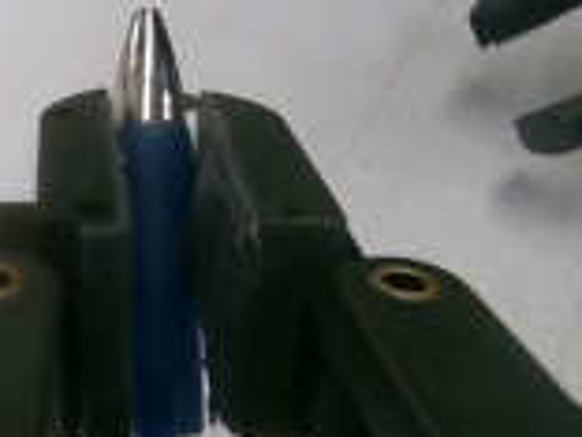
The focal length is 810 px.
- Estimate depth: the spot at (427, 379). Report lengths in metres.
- 0.069 metres
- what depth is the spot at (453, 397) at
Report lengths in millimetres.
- 68 millimetres
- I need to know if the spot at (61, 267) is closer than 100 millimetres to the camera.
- yep
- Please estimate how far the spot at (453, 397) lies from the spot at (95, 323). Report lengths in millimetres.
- 35 millimetres
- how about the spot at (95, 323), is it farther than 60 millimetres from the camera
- yep
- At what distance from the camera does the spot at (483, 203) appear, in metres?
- 0.314 metres
